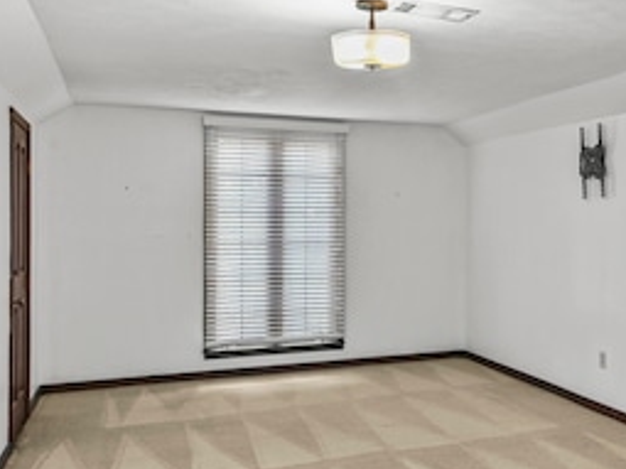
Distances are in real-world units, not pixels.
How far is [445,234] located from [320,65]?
3401 mm

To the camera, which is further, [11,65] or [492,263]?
[492,263]

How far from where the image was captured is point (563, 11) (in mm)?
3218

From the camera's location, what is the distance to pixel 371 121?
7.36 meters

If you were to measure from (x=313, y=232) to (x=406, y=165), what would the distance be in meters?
1.12

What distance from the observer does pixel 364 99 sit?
600cm

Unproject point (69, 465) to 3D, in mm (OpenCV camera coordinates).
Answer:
(-1303, 1295, 4844)

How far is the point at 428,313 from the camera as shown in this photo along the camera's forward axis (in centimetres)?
765

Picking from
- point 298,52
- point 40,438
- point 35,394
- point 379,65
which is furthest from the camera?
point 35,394

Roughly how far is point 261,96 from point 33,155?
1884mm

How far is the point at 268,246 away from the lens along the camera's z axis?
7.22 metres

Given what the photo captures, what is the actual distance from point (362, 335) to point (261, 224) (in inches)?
55.4

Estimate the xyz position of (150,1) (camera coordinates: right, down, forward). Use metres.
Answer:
(-0.64, -0.97, 3.45)

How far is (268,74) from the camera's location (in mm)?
5109

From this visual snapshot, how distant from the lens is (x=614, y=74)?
4.48 m

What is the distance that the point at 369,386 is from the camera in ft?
21.4

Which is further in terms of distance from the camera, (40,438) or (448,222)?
(448,222)

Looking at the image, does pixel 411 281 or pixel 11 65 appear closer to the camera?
pixel 11 65

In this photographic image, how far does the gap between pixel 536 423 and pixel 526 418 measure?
0.47 feet

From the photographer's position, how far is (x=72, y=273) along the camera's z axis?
22.6ft

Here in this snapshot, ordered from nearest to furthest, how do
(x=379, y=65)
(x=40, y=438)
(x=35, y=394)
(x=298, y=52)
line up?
(x=379, y=65) → (x=298, y=52) → (x=40, y=438) → (x=35, y=394)

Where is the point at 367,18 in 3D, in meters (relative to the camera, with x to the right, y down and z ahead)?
(0.25, -0.97, 3.52)

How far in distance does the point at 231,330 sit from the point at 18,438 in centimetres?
209
